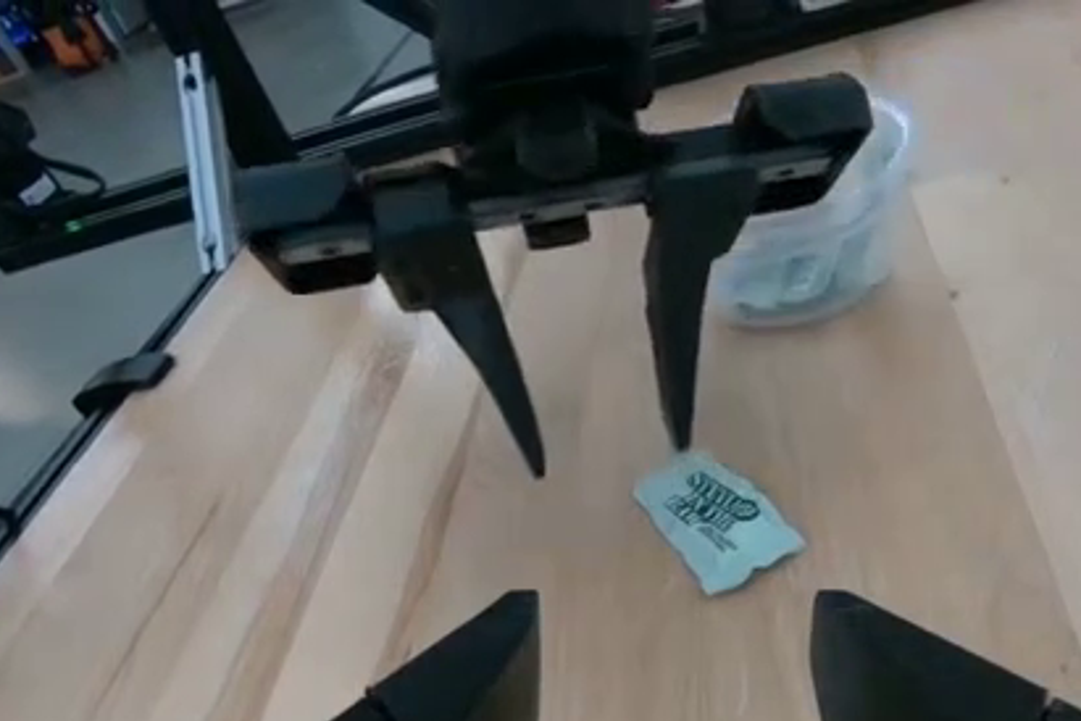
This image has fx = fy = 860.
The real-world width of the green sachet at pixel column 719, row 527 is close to 1.3 inches.
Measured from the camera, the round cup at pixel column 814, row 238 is 12.1 inches away.
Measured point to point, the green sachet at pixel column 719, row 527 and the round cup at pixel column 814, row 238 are 4.5 inches apart.
